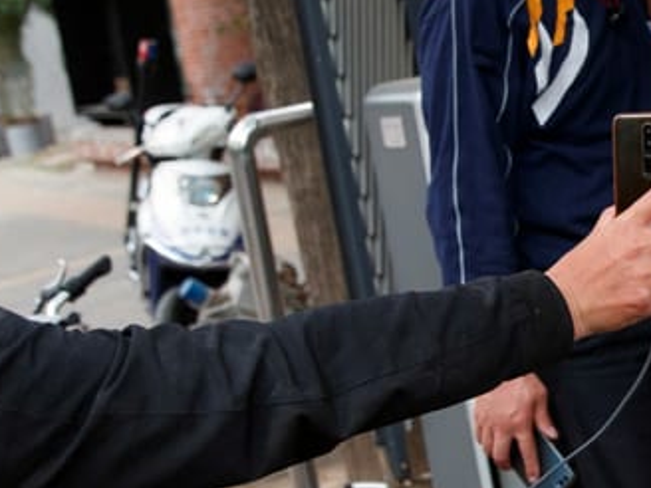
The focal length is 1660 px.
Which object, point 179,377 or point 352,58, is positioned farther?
point 352,58

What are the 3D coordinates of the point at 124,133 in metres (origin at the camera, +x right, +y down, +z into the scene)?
(-2.54, -1.39, 21.16)

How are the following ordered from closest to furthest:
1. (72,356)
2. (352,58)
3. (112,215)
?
(72,356), (352,58), (112,215)

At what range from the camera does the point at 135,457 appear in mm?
1654

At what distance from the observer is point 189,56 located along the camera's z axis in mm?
20290

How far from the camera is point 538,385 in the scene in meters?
3.20

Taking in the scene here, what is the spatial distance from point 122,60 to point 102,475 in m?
20.4

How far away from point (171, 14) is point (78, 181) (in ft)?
7.76

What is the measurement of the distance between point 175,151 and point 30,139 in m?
18.8

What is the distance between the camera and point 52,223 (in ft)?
55.0

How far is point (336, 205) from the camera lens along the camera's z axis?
5.28 meters

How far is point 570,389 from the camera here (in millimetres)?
3196

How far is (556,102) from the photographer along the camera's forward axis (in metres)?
3.21

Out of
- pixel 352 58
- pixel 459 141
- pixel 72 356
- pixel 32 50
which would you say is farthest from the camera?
pixel 32 50

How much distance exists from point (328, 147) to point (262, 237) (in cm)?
35

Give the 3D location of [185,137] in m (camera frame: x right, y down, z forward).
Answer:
(-0.64, -0.49, 7.69)

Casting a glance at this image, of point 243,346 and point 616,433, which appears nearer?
point 243,346

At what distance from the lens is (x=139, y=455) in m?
1.65

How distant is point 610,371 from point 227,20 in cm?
1599

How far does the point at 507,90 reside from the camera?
3183 millimetres

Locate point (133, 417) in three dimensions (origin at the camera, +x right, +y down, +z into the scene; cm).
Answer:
(-19, 17, 164)

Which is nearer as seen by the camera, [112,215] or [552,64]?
[552,64]

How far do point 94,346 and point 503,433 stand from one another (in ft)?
5.51
